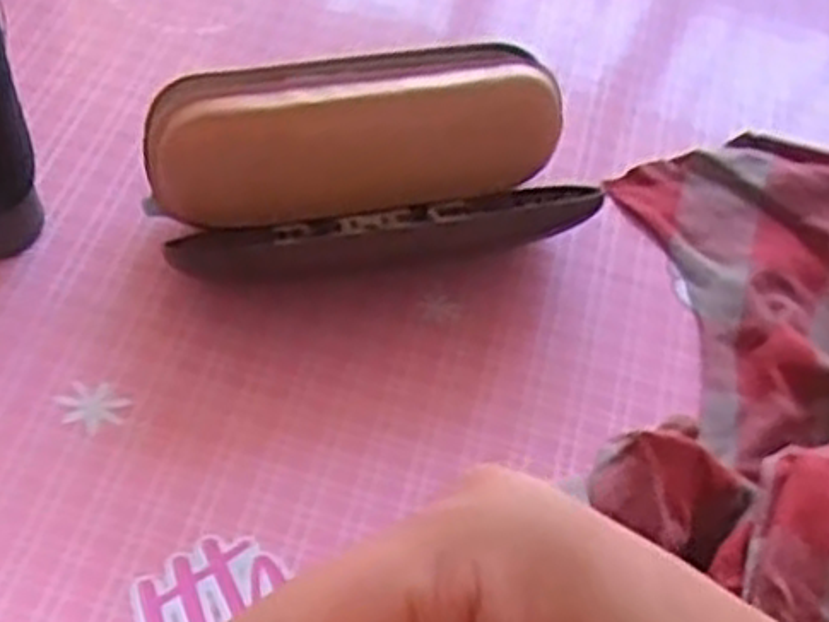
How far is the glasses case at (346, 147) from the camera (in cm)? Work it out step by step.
Edge pixels: (149, 183), (559, 135)
True span ≈ 15.7 cm
Apparent span = sqrt((559 - 149)^2 + (183 - 135)^2) = 413 px
Focal length ≈ 1160 px
Depth = focal length * true span / apparent span = 1160 * 15.7 / 413 = 44.1 cm
